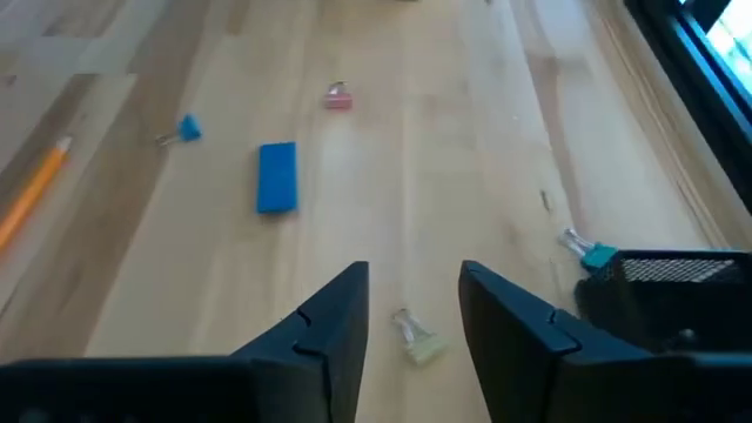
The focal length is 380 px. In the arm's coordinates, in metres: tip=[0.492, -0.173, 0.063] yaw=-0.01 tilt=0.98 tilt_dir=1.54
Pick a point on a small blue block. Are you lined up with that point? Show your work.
Small blue block: pixel (275, 195)
Spot straight below the gripper: (404, 345)
Offset right in the picture ≈ -0.064 m
Offset up in the picture ≈ 0.072 m
Picture right, in the arm's axes = (cos(yaw), sin(yaw)) = (cos(-0.01), sin(-0.01)) = (1.000, -0.010)
Picture up, in the arm's axes = (-sin(yaw), cos(yaw)) = (0.010, 1.000)
Move = offset right × picture right + offset up × picture up = -0.064 × (1.000, -0.010) + 0.072 × (0.010, 1.000) = (-0.063, 0.073) m
New position = tip + move = (0.492, -0.173) + (-0.063, 0.073) = (0.429, -0.100) m
Distance to move = √((-0.063)² + 0.073²) = 0.096 m
Lined up (within 0.02 m)? 0.096 ≥ 0.02, so no
